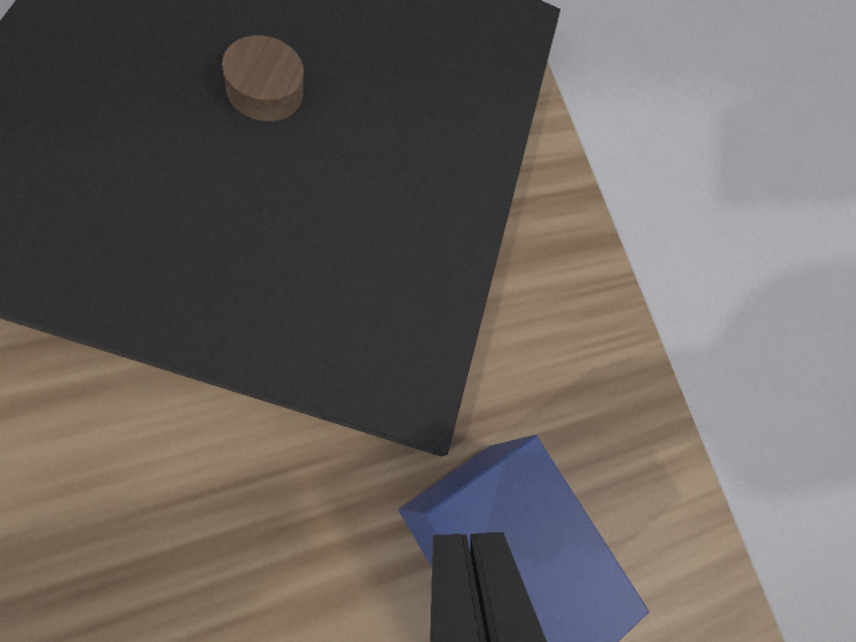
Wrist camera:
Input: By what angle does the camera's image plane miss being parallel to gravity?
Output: about 68°
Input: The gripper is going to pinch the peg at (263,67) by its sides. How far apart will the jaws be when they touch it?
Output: about 25 millimeters
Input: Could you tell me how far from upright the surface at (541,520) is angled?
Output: about 90°
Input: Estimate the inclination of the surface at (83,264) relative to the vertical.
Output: about 90°
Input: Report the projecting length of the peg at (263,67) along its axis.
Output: about 10 millimeters
